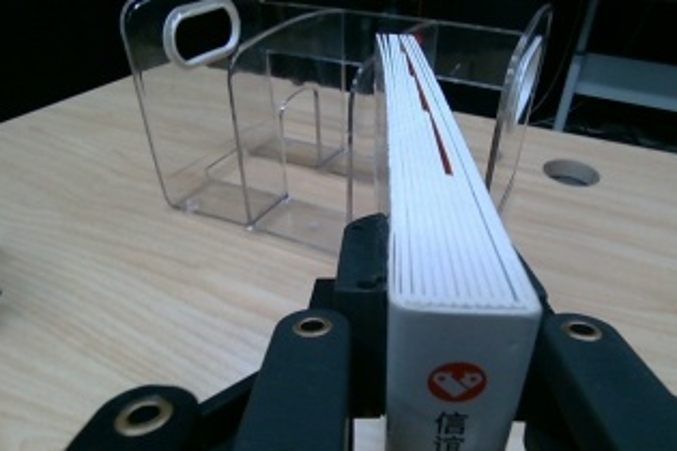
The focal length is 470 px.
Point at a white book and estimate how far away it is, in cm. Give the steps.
Pixel: (463, 299)
Endpoints: (389, 267), (521, 264)
Apparent size = sqrt((521 - 389)^2 + (267 - 264)^2) = 132 px
Physical size ≈ 1.9 cm
Depth = focal length * physical size / apparent size = 470 * 1.9 / 132 = 6.8 cm
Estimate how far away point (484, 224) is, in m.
0.078
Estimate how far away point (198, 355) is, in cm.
25.1
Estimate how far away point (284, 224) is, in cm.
34.3
